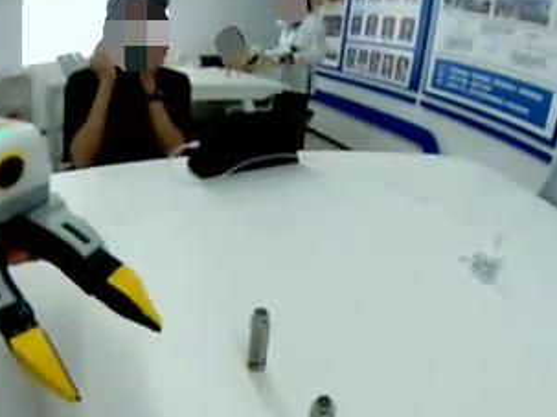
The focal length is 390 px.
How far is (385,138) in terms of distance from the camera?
3.293 meters

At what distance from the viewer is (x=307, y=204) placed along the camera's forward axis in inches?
24.01

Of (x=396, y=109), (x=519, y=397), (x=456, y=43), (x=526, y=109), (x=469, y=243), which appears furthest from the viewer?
(x=396, y=109)

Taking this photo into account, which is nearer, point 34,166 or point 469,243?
point 34,166

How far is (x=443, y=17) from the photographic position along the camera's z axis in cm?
243.2

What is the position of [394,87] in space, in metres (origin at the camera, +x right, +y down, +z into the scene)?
(0.964, -1.059, 3.087)

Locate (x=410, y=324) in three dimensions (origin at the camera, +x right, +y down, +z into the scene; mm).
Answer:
(136, 114, 365)

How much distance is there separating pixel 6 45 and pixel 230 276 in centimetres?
472.1

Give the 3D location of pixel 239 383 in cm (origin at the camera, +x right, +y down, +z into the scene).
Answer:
(-3.0, 13.5, 27.8)

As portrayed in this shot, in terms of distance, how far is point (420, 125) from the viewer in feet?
9.433

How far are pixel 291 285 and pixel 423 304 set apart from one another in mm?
149

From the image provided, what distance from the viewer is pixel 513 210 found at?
75.6 cm

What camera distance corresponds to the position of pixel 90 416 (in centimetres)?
22.8

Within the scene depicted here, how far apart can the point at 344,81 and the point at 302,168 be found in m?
3.240

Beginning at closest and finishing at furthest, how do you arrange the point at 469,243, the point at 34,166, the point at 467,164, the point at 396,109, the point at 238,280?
the point at 34,166, the point at 238,280, the point at 469,243, the point at 467,164, the point at 396,109

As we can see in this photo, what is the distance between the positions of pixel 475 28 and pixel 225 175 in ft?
7.867

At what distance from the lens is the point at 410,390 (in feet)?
0.931

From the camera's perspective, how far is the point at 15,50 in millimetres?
3451

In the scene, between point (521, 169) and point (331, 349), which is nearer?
point (331, 349)

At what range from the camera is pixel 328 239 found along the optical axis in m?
0.509

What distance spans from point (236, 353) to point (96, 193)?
41.4 cm

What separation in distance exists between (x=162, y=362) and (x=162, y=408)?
0.156 feet

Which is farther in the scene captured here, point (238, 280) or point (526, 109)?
point (526, 109)
